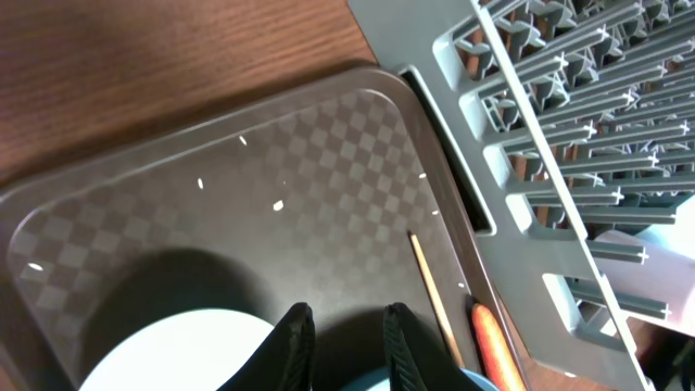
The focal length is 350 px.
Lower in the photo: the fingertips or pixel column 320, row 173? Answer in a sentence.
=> In the photo, the fingertips appear lower than pixel column 320, row 173.
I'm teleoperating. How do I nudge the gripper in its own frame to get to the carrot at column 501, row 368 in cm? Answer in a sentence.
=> The displacement from the fingertips to the carrot at column 501, row 368 in the end-effector frame is 12.9 cm right, 19.0 cm down and 13.2 cm forward.
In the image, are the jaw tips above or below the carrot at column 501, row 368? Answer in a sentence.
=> In the image, the jaw tips are above the carrot at column 501, row 368.
